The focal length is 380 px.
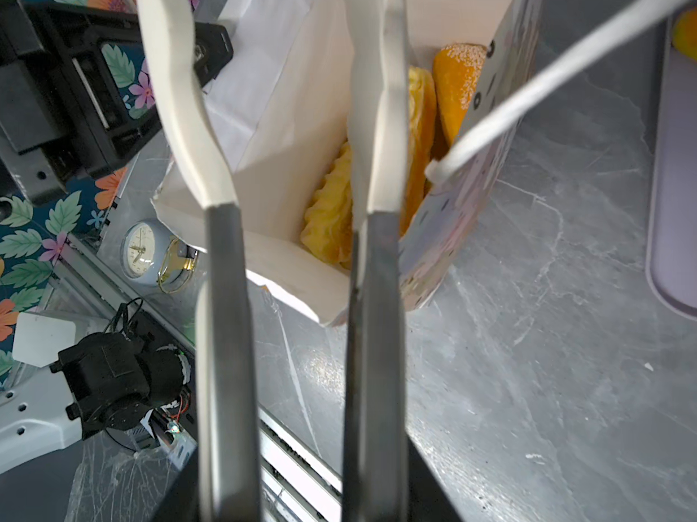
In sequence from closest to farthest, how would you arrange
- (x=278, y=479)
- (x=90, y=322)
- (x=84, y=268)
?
(x=278, y=479) → (x=90, y=322) → (x=84, y=268)

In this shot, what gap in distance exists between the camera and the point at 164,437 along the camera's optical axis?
1.580 feet

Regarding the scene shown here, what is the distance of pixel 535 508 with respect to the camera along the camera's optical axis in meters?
0.361

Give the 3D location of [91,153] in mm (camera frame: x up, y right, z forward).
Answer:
(44, -111, 149)

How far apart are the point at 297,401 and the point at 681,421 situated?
326 millimetres

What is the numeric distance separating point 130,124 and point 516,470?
1.281ft

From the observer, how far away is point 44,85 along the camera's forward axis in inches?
4.96

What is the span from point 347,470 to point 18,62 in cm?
16.0

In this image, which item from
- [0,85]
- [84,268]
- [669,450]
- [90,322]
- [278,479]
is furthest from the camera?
[84,268]

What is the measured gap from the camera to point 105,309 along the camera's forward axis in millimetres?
553

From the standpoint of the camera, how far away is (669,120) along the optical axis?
0.341 m

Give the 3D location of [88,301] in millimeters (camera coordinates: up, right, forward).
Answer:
(-60, -414, 568)

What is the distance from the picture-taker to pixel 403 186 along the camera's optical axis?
77 millimetres

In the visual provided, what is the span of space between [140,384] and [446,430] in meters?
0.307

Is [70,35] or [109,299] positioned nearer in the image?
[70,35]

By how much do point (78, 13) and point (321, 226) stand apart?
208 millimetres

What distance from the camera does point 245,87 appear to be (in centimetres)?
20.4

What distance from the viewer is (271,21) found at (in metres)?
0.198

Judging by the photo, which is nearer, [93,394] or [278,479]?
[93,394]

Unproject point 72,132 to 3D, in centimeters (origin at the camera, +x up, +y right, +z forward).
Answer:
(5.0, -11.4, 14.0)

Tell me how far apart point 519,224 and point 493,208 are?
2.6 cm

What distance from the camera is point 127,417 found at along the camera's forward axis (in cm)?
39.0
